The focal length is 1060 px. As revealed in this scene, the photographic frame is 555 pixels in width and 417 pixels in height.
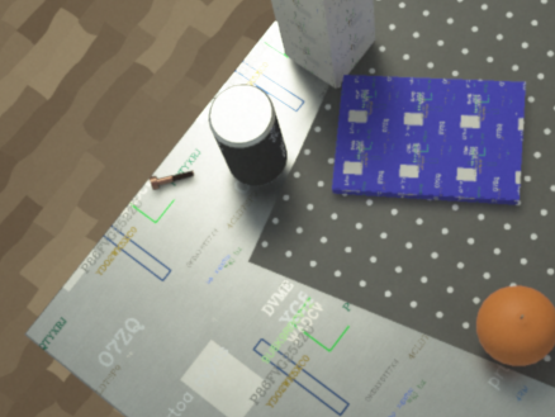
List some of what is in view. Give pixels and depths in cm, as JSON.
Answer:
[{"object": "can", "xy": [248, 133], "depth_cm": 101.5}]

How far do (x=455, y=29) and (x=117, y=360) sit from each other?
1.650 feet

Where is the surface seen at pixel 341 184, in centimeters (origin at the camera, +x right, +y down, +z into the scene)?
(6.6, -2.5, 110.1)

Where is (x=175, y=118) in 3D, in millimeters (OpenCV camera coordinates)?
(-210, -185, 2181)

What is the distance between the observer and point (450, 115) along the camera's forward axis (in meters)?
1.11

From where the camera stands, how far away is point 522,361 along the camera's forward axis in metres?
0.99

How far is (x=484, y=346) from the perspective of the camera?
3.309 feet

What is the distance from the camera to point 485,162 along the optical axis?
1.09 meters

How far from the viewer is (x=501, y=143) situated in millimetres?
1094

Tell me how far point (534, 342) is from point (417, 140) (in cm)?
24.8

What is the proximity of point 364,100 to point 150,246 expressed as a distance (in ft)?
0.90

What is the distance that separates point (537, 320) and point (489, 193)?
0.507 ft

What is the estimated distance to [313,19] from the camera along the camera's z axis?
102.2 centimetres

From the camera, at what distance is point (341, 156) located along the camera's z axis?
43.70 inches

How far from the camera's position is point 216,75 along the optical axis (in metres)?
2.20
